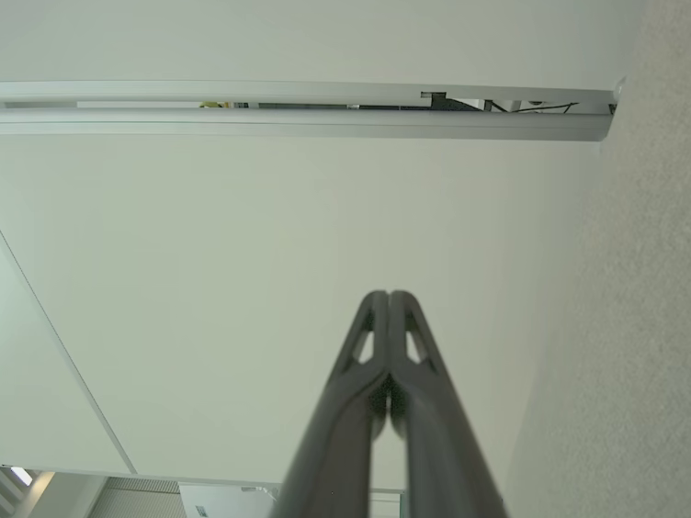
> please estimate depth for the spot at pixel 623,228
28.7cm
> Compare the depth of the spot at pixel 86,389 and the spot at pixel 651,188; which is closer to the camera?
The spot at pixel 651,188
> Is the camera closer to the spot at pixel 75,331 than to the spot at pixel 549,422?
No
